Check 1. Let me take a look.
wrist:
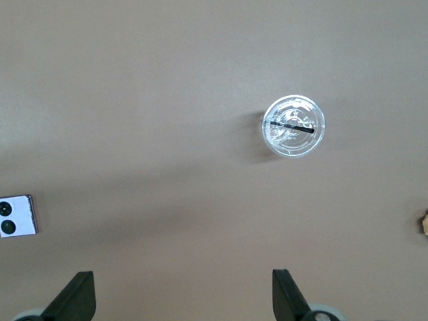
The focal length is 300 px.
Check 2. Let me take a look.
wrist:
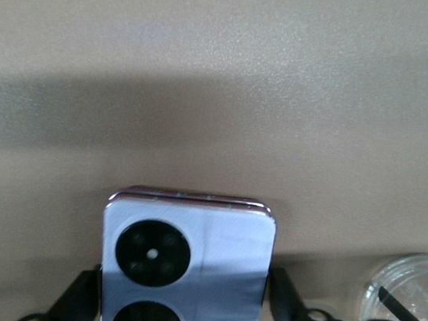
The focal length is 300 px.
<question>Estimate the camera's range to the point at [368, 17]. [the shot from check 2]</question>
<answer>Roughly 130 mm.</answer>
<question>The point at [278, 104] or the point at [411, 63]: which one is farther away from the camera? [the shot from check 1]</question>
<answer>The point at [411, 63].</answer>
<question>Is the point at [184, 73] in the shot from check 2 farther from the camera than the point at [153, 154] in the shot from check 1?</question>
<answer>No.</answer>
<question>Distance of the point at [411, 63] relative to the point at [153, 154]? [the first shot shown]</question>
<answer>Roughly 543 mm.</answer>
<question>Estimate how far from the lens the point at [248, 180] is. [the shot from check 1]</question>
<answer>Roughly 630 mm.</answer>
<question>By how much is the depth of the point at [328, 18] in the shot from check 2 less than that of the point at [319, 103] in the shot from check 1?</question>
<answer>483 mm.</answer>
